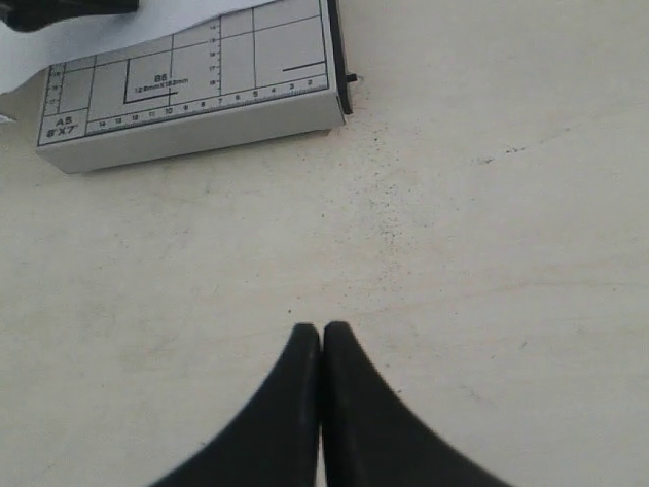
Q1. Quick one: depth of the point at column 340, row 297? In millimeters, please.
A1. 261 mm

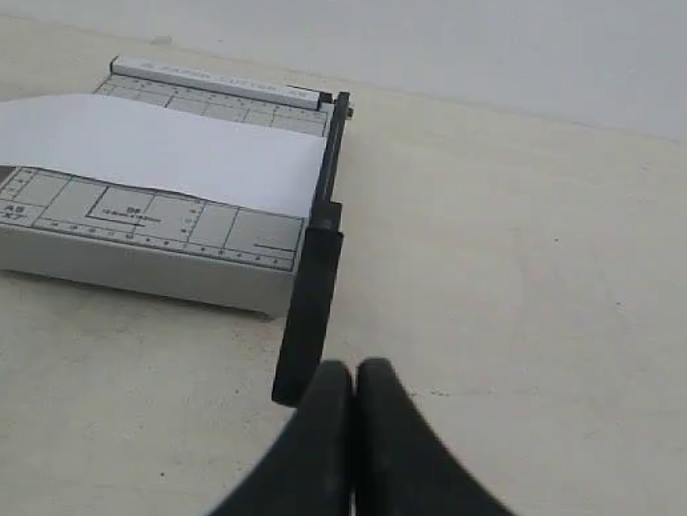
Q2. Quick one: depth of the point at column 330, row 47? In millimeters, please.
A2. 650 mm

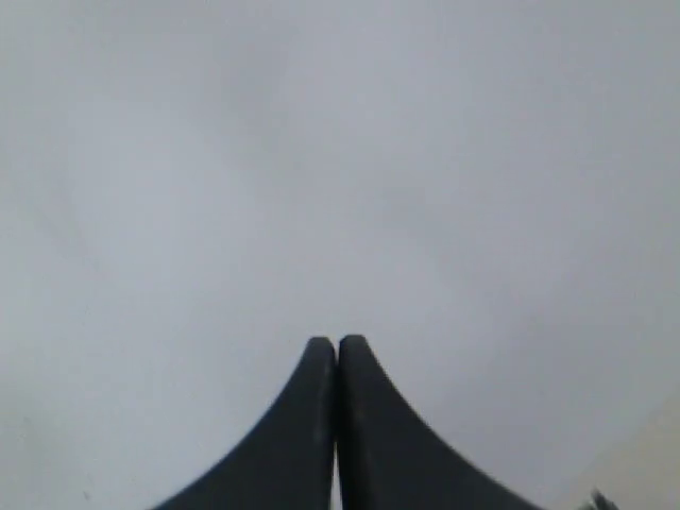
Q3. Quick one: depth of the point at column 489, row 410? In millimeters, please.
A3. 639 mm

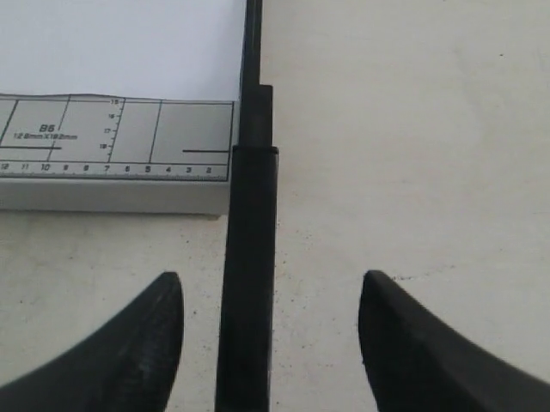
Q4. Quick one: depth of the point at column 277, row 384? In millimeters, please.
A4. 195 mm

